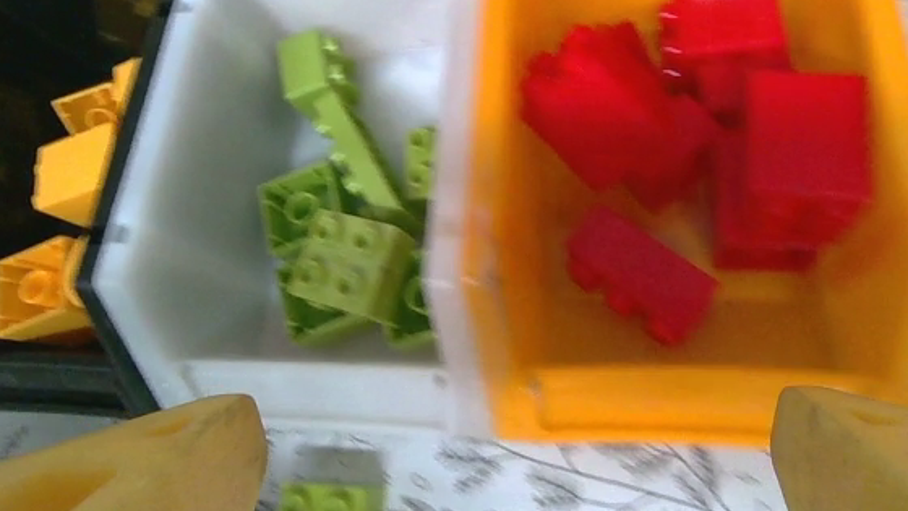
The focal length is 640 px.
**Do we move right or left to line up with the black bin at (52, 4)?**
Left

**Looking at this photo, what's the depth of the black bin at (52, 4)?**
27.5 cm

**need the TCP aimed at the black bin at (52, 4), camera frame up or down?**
Up

